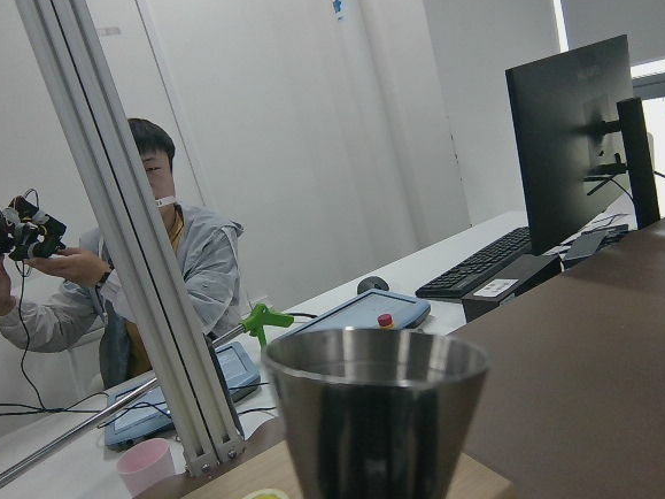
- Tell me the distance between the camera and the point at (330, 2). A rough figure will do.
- Roughly 2.6 m.
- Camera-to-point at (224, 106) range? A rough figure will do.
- Roughly 2.6 m.
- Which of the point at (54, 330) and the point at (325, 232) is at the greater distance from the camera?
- The point at (325, 232).
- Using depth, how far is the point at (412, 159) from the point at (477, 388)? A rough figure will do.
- Roughly 2.4 m.
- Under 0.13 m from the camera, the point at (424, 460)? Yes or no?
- No.
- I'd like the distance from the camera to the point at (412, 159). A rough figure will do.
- Roughly 2.6 m.
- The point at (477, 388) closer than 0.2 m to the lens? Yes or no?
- No.
